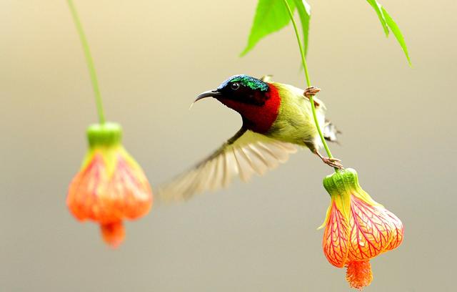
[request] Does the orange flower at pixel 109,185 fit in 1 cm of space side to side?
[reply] No
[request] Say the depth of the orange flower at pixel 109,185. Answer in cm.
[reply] 32.9
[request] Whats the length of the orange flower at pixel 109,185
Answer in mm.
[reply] 43
